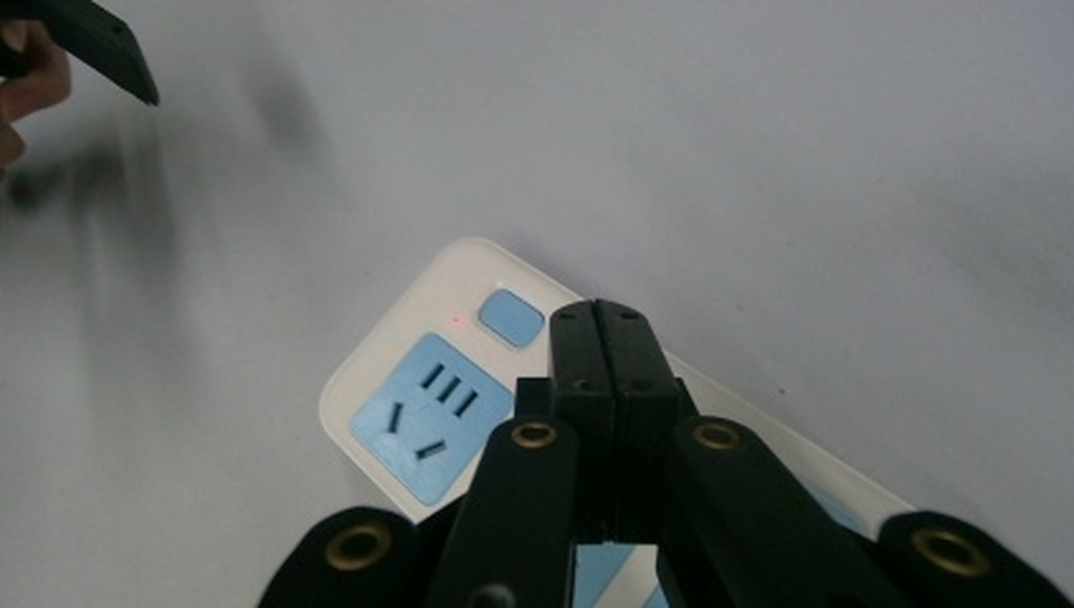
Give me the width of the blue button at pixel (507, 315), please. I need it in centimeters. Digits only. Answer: 1.2
